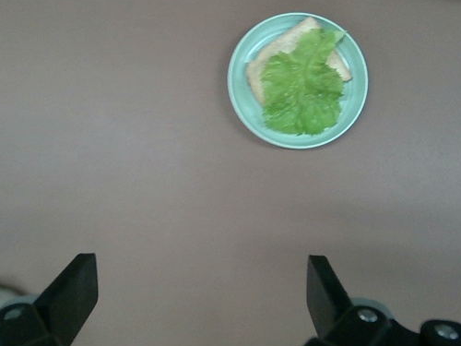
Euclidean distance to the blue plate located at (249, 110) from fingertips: 15 inches
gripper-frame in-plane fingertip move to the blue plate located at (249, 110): right by 2 inches, then up by 3 inches
